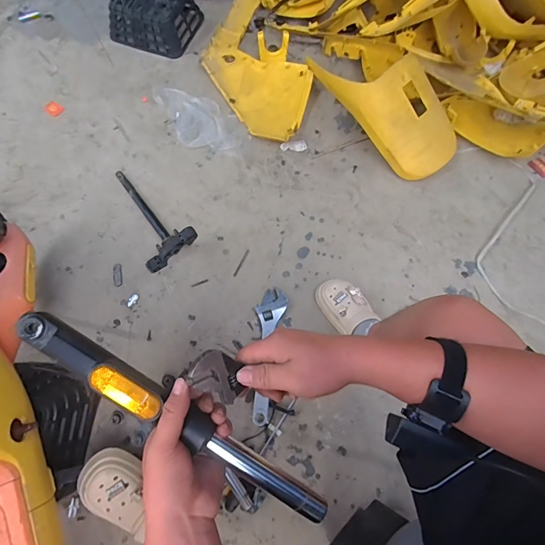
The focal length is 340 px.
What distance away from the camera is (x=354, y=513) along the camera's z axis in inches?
31.31

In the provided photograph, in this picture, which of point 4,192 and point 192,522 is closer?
point 192,522

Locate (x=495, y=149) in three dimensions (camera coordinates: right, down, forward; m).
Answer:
(0.737, -0.407, 1.139)

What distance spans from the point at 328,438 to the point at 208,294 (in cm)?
49.4

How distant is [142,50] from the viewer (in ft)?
4.42

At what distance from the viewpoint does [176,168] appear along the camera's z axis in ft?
3.80

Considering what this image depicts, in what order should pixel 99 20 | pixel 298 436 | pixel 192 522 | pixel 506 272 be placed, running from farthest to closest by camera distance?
pixel 99 20, pixel 506 272, pixel 298 436, pixel 192 522

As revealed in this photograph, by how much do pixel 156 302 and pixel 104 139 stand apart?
632 millimetres

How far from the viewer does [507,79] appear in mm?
1180

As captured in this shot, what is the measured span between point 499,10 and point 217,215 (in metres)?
1.20

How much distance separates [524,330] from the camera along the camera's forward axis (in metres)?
0.96

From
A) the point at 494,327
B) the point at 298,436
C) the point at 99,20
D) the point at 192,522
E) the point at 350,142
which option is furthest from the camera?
the point at 99,20

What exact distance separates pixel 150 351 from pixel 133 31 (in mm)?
1217

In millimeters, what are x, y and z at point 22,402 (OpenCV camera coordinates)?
(-461, 238, 634)

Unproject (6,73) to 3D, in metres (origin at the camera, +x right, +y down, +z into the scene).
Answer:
(-1.002, -0.750, 1.296)

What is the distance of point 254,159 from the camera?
3.809ft

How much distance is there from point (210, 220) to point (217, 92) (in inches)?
20.44

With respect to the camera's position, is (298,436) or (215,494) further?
(298,436)

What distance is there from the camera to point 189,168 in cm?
115.2

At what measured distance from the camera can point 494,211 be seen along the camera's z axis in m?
1.08

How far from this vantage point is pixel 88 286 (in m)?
1.00

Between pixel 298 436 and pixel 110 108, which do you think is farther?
pixel 110 108

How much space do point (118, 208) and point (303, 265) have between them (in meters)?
0.61
